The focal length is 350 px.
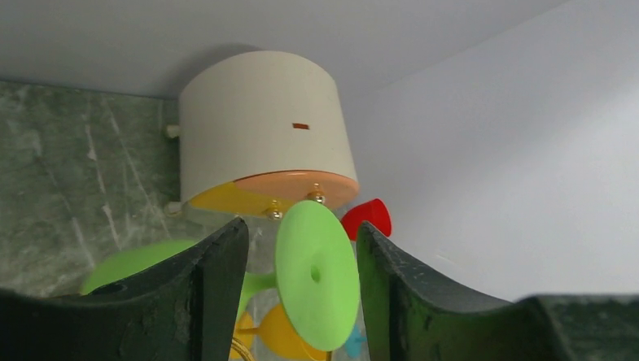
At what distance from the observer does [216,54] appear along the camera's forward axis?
493 mm

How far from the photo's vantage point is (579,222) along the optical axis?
2.385 ft

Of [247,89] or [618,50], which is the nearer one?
[247,89]

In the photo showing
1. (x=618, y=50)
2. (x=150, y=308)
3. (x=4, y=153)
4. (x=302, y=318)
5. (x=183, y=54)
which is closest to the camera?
(x=150, y=308)

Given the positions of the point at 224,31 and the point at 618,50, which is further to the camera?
the point at 618,50

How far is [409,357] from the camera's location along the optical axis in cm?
6.6

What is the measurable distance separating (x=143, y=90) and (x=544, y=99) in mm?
766

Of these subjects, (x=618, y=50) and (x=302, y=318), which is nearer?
(x=302, y=318)

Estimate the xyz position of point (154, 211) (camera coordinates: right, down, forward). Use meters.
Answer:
(-0.232, 0.044, 0.488)

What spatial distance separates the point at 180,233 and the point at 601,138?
800 mm

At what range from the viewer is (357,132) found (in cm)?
95.5

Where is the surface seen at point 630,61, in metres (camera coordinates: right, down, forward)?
(0.583, -0.224, 0.661)

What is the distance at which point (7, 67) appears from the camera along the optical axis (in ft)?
1.244

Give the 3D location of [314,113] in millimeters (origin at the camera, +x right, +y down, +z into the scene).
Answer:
(-6, -82, 432)

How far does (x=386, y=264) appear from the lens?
0.309 feet

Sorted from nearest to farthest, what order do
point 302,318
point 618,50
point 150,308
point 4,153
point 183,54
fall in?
point 150,308, point 302,318, point 4,153, point 183,54, point 618,50

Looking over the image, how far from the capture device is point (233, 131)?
1.320ft

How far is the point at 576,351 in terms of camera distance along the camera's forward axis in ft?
0.100

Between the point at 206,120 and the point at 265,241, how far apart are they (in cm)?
29.6

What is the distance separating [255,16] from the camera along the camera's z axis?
0.435 metres

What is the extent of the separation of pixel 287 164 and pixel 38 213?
27.8cm

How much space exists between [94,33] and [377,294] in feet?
1.400

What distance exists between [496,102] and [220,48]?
60.7 cm
